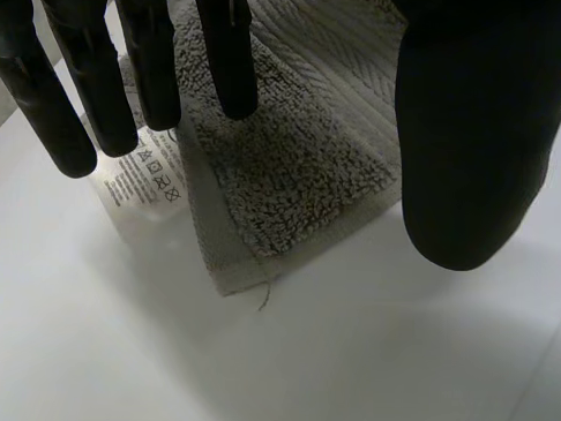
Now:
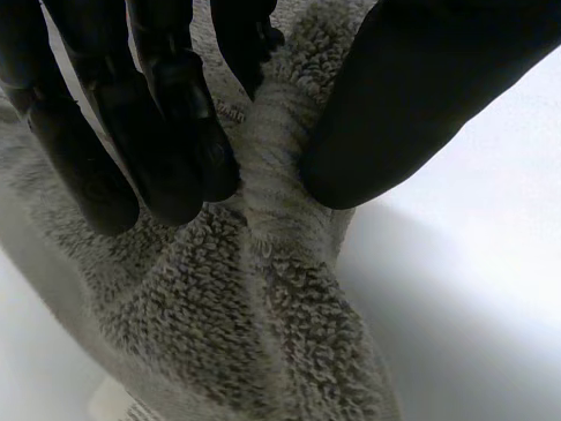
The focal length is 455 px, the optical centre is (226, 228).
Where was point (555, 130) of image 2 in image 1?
out of view
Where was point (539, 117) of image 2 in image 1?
out of view
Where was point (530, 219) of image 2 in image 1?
out of view
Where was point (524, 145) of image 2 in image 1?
out of view
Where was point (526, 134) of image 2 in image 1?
out of view
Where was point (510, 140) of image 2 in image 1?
out of view
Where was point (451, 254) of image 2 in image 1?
out of view
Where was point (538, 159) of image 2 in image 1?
out of view
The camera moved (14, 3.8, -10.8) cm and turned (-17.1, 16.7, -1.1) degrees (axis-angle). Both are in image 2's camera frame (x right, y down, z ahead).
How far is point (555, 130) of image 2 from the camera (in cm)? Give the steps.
Match in image 1: out of view, so can't triangulate
Depth by eye ≈ 23.3 cm
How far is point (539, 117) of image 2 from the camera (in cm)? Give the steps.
Match in image 1: out of view, so can't triangulate
Depth by eye ≈ 23.6 cm
